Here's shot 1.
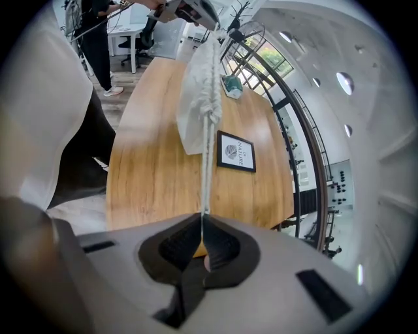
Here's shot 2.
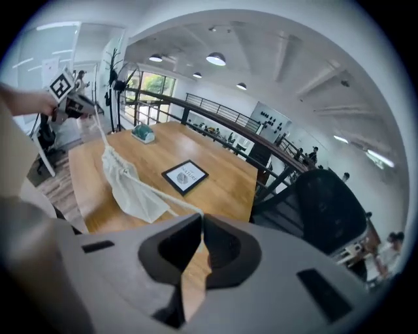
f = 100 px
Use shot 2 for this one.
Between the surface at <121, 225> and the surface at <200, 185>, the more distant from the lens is the surface at <200, 185>.
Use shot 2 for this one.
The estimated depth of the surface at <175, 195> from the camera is 40 cm.
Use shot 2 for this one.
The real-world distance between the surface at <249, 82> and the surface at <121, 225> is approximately 672 cm.
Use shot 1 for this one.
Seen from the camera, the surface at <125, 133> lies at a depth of 26 cm.
